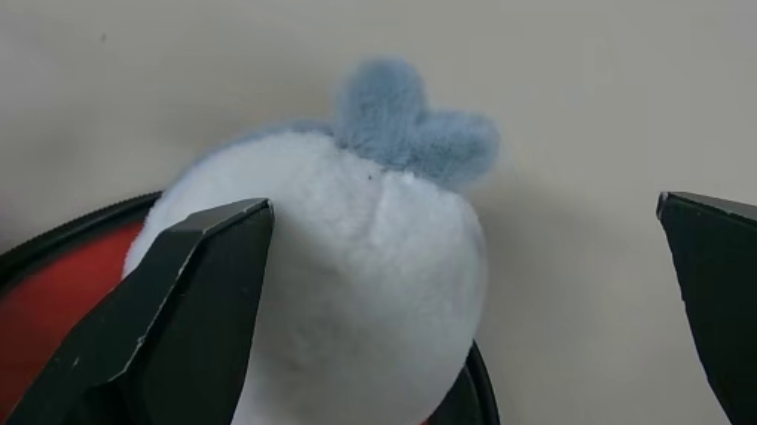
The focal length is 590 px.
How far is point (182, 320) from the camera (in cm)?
6.5
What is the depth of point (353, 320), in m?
0.10
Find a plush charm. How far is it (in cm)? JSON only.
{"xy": [377, 268], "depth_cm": 10.0}
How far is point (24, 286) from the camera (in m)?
0.17
